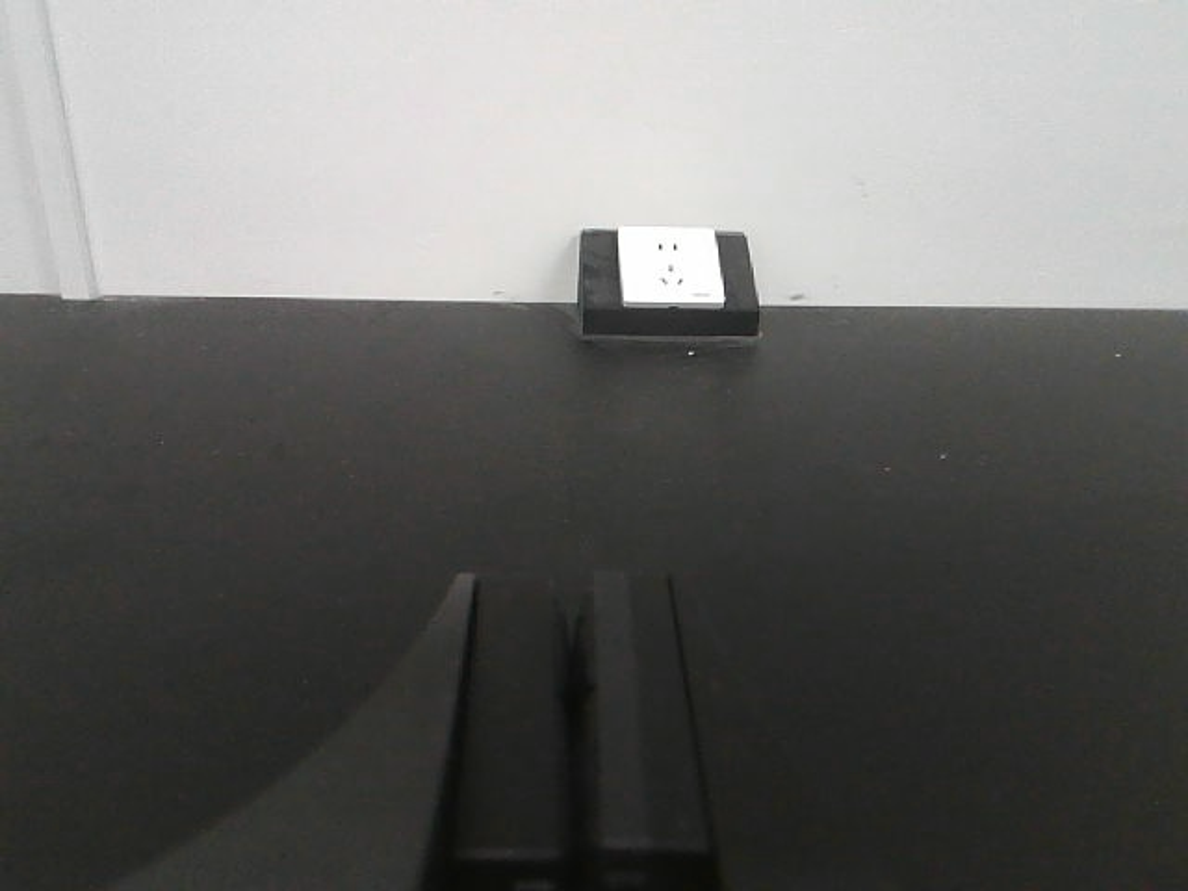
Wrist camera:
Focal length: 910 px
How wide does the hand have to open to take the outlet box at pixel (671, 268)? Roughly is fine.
The real-world width of the outlet box at pixel (671, 268) is close to 8 cm.
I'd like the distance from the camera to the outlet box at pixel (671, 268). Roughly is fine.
Relative to the camera, the outlet box at pixel (671, 268) sits at a depth of 76 cm.
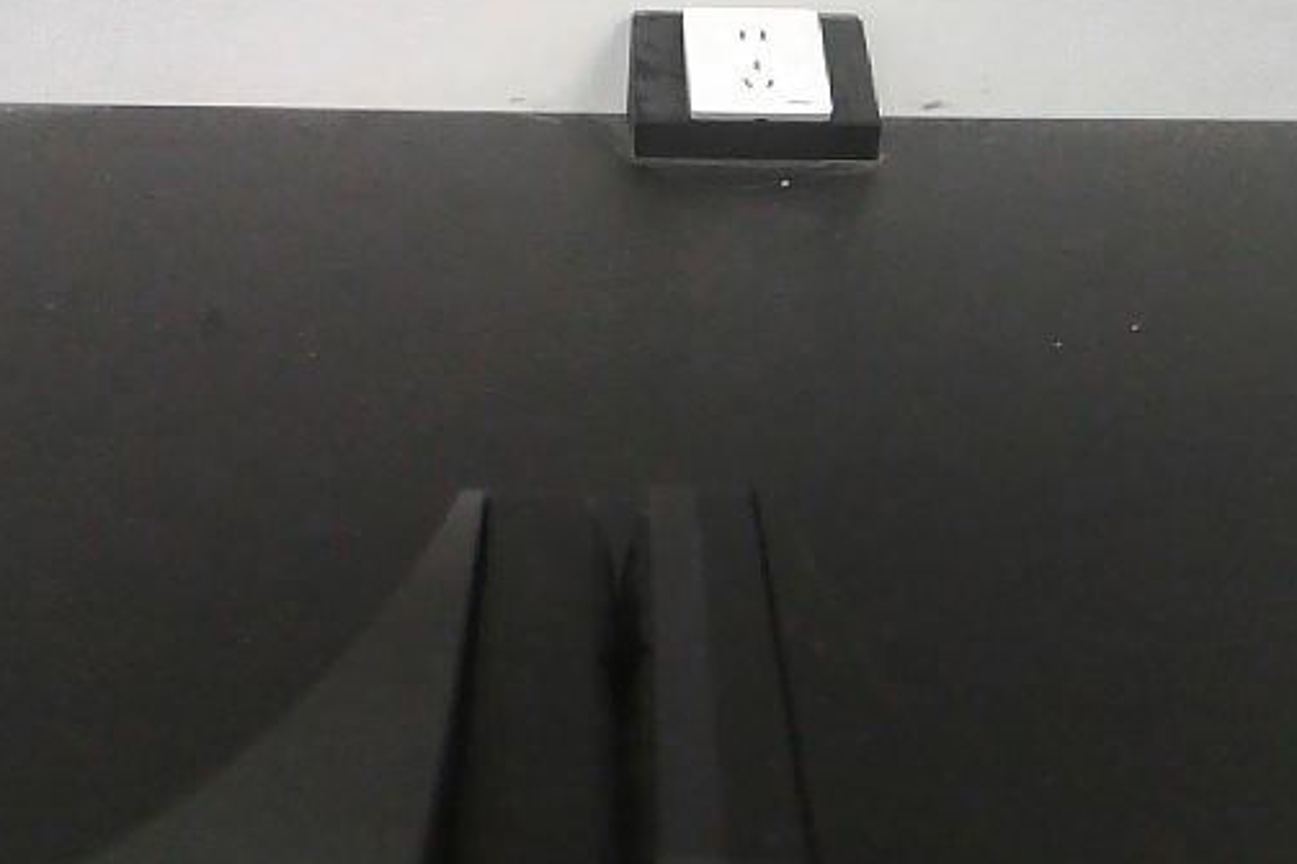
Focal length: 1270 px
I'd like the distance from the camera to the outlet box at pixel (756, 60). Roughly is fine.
Relative to the camera, the outlet box at pixel (756, 60) sits at a depth of 76 cm.
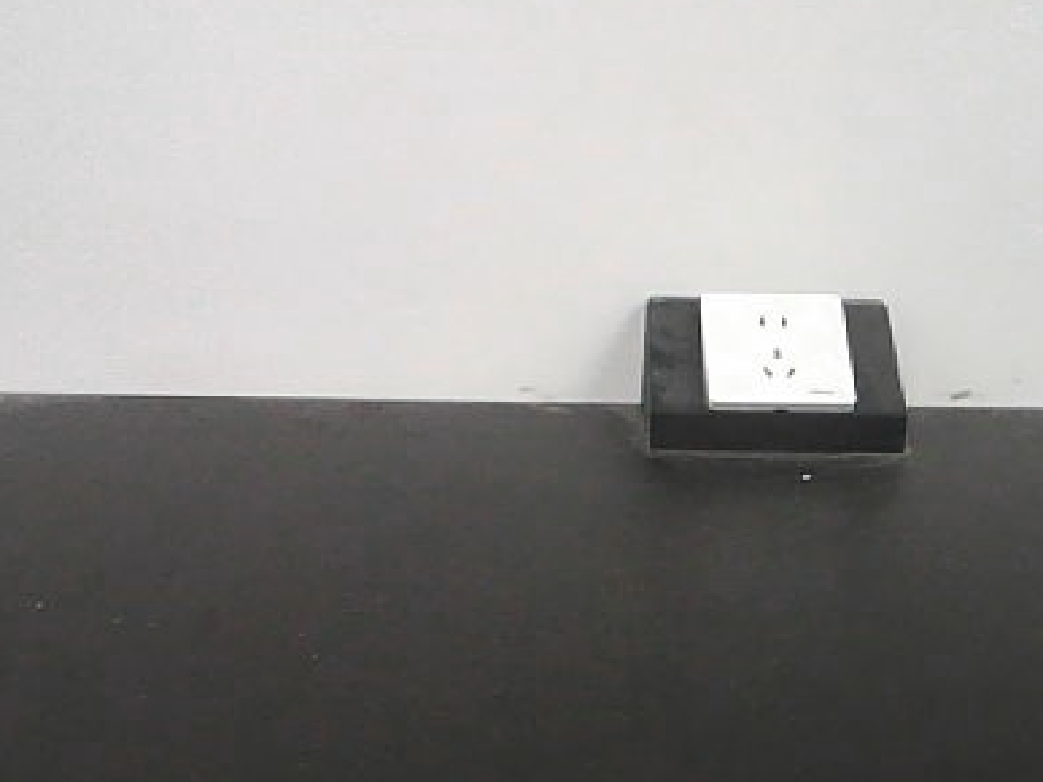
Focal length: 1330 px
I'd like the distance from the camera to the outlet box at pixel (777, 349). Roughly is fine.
Relative to the camera, the outlet box at pixel (777, 349) sits at a depth of 76 cm.
